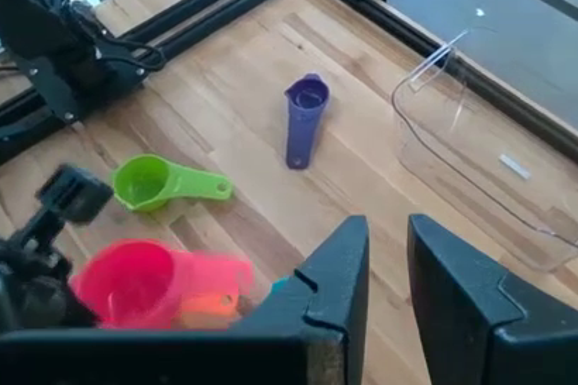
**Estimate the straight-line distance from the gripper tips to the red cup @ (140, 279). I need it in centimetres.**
43.8 centimetres

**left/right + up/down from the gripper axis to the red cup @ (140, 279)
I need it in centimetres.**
left: 22.6 centimetres; down: 22.9 centimetres

